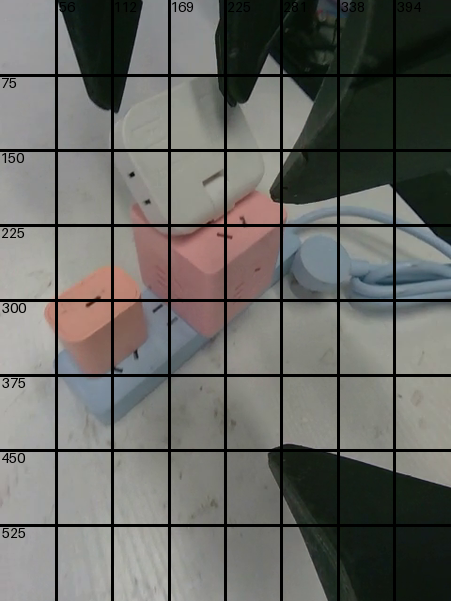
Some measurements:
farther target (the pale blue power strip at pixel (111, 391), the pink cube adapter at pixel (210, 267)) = The pale blue power strip.
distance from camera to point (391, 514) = 10 centimeters.
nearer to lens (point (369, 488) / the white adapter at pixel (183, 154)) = Point (369, 488).
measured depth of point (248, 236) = 20 centimeters.
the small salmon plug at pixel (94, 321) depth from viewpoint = 18 centimeters.
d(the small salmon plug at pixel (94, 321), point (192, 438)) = 9 centimeters.
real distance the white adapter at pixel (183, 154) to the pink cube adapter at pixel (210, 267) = 5 centimeters.
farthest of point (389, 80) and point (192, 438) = Point (192, 438).
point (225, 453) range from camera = 22 centimeters.
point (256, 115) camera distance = 41 centimeters.
